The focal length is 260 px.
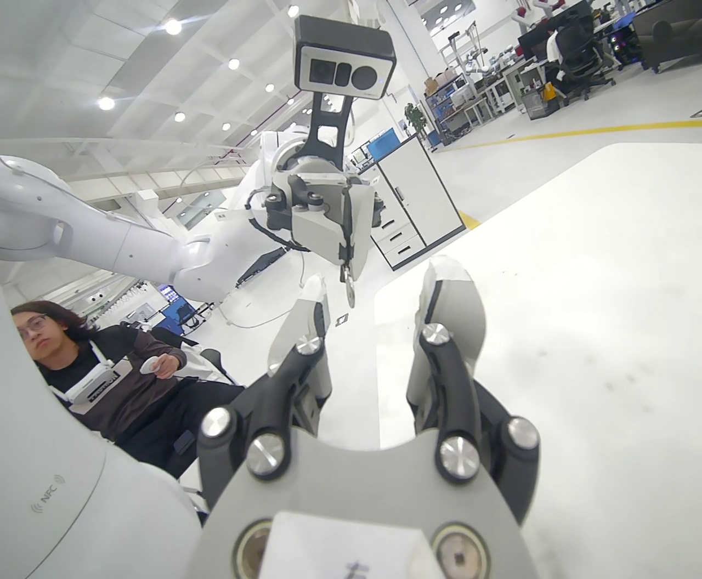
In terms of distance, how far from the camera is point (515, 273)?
382mm

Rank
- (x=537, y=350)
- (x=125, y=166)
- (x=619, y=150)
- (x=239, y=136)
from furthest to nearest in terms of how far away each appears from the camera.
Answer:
(x=239, y=136)
(x=125, y=166)
(x=619, y=150)
(x=537, y=350)

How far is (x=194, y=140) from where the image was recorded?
5.00m

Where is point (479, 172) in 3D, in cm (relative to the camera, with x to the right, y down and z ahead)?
(150.6, -124.0, 310.1)

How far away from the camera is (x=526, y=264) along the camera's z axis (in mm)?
381

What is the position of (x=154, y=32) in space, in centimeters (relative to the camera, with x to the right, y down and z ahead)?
(-225.2, -274.2, 263.0)

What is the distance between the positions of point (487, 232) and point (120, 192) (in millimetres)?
5515

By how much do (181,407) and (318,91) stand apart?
1170 mm

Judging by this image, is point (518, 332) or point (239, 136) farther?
point (239, 136)

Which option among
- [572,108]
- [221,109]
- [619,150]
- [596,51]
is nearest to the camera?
[619,150]

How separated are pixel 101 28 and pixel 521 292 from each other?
4128mm

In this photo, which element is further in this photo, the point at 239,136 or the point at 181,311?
the point at 239,136

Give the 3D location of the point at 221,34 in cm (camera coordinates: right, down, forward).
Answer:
(-179.0, -325.6, 327.9)

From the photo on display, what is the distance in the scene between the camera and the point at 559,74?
296.2 cm

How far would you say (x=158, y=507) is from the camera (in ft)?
1.03

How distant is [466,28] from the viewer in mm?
4785

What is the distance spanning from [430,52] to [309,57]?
19.603ft

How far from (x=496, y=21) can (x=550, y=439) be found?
716.8cm

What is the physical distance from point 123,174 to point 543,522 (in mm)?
6050

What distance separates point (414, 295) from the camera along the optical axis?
20.26 inches

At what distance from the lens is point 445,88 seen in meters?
4.79

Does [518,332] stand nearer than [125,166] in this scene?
Yes

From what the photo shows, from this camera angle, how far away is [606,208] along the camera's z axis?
1.204 ft
